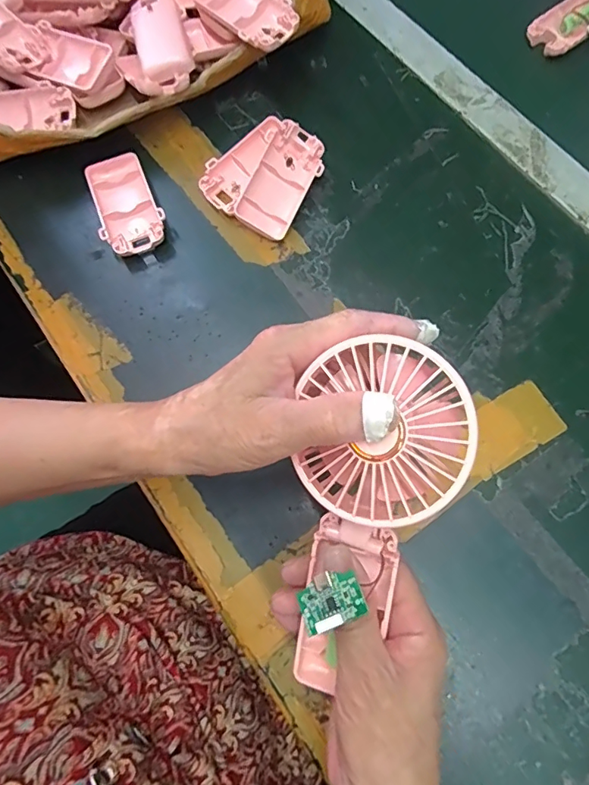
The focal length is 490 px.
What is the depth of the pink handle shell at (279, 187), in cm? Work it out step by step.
Opposite edges: (312, 134), (257, 232)
Actual size ≈ 9.2 cm
Size in the image = sqrt((312 - 257)^2 + (232 - 134)^2) = 112 px
Depth = focal length * actual size / size in the image = 490 * 9.2 / 112 = 40.2 cm
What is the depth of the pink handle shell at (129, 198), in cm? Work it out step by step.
Opposite edges: (109, 158), (142, 254)
Actual size ≈ 8.4 cm
Size in the image = sqrt((142 - 109)^2 + (254 - 158)^2) = 102 px
Depth = focal length * actual size / size in the image = 490 * 8.4 / 102 = 40.4 cm
